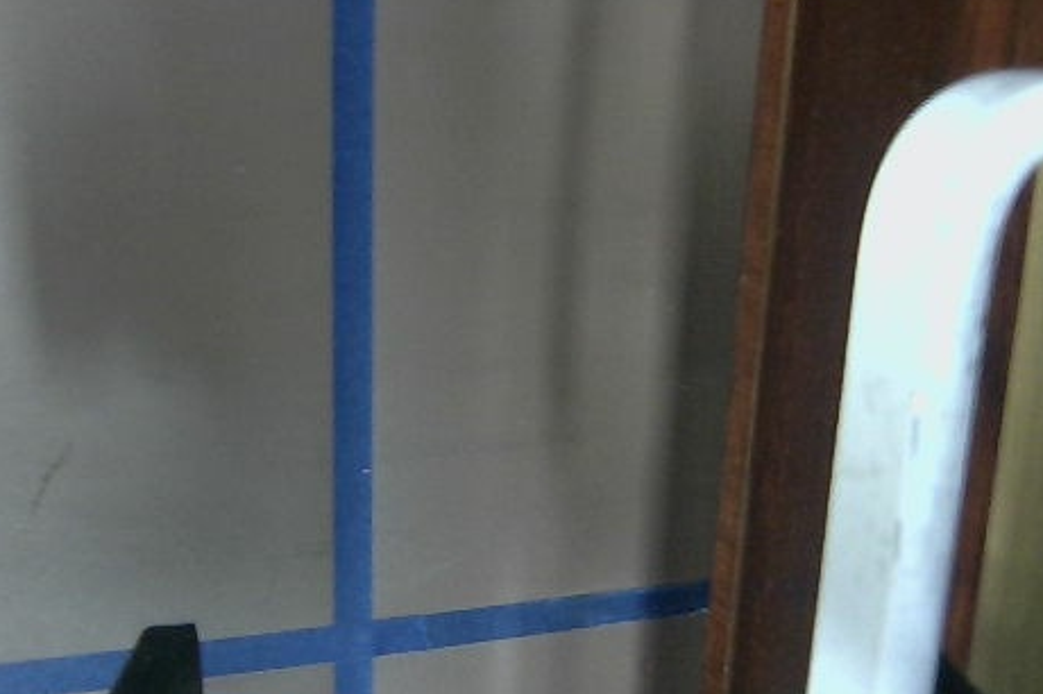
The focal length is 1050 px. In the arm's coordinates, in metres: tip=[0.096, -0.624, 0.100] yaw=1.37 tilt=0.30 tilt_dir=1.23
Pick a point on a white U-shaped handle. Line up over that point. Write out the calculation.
White U-shaped handle: pixel (957, 164)
Going straight down, the gripper lands at: (362, 438)
Gap right in the image ≈ 0.050 m
Gap up in the image ≈ 0.072 m
Image right, in the arm's axes = (cos(yaw), sin(yaw)) = (cos(1.37), sin(1.37)) = (0.199, 0.980)
Image up, in the arm's axes = (-sin(yaw), cos(yaw)) = (-0.980, 0.199)
Move = gap right × image right + gap up × image up = 0.050 × (0.199, 0.980) + 0.072 × (-0.980, 0.199) = (-0.061, 0.063) m
New position = tip + move = (0.096, -0.624) + (-0.061, 0.063) = (0.035, -0.561) m
Distance to move = √((-0.061)² + 0.063²) = 0.088 m
Lined up to begin with (within 0.02 m)? 0.088 ≥ 0.02, so no
